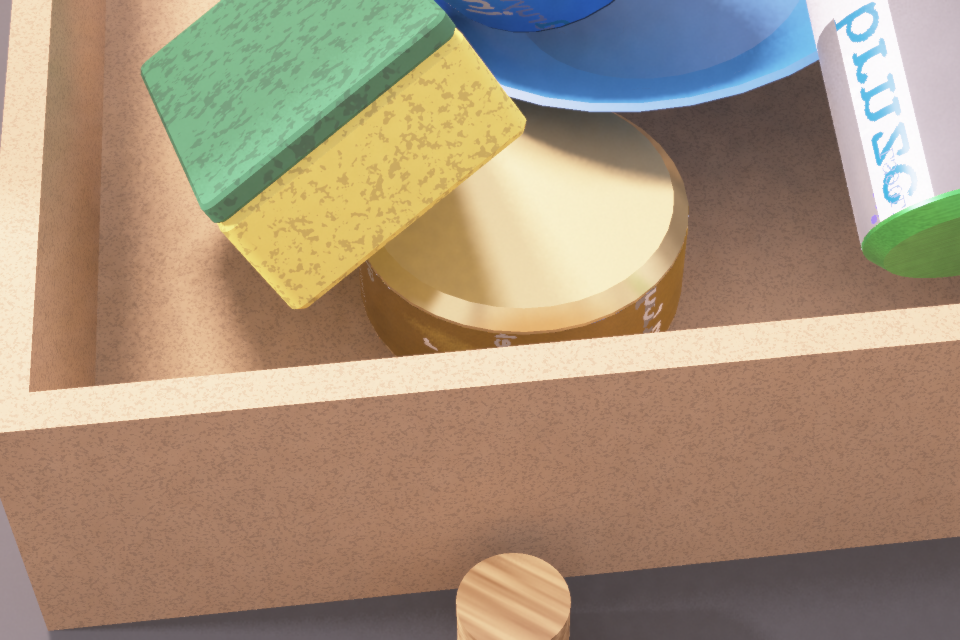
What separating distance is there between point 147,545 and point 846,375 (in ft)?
0.513

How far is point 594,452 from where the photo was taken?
0.401 meters

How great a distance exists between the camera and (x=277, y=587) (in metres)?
0.426

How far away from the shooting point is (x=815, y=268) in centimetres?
49.6

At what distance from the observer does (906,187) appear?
412mm

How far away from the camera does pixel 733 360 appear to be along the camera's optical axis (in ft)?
1.256

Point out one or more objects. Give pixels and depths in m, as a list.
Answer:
- can (539, 244): 0.456 m

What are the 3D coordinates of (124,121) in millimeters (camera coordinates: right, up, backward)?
(-103, 58, -537)

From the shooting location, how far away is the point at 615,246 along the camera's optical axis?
45.5 centimetres

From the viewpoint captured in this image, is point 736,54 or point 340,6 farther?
point 736,54

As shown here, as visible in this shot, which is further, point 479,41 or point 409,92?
point 479,41

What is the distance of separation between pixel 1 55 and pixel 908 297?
0.279 m

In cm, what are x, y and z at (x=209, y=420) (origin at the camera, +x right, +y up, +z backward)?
(-5.5, -2.1, -37.7)

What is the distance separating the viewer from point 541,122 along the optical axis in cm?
48.4

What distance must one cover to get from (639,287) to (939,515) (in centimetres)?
8.9

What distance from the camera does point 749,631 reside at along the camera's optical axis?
1.400ft

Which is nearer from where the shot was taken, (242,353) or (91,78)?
(242,353)

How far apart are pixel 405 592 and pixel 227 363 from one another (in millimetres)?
83
